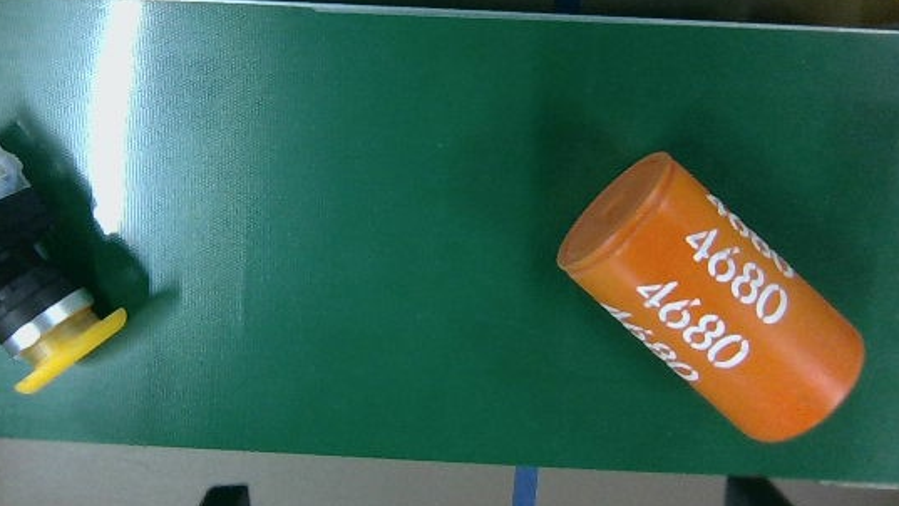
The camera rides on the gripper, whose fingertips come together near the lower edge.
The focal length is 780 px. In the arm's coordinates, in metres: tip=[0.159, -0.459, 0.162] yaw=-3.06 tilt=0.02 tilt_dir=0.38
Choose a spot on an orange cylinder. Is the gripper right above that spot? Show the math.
Orange cylinder: pixel (668, 260)
Where the gripper would land: (468, 354)
Gap right in the picture ~ 0.051 m
Gap up in the picture ~ 0.039 m
Picture right, in the arm's axes = (cos(yaw), sin(yaw)) = (cos(-3.06), sin(-3.06)) = (-0.997, -0.082)
Picture up, in the arm's axes = (-sin(yaw), cos(yaw)) = (0.082, -0.997)
Move = gap right * picture right + gap up * picture up = 0.051 * (-0.997, -0.082) + 0.039 * (0.082, -0.997) = (-0.048, -0.043) m
Goal = tip + move = (0.159, -0.459) + (-0.048, -0.043) = (0.111, -0.502) m
Length of the move = sqrt((-0.048)**2 + (-0.043)**2) = 0.064 m
Lined up (within 0.02 m)? 0.064 >= 0.02, so no
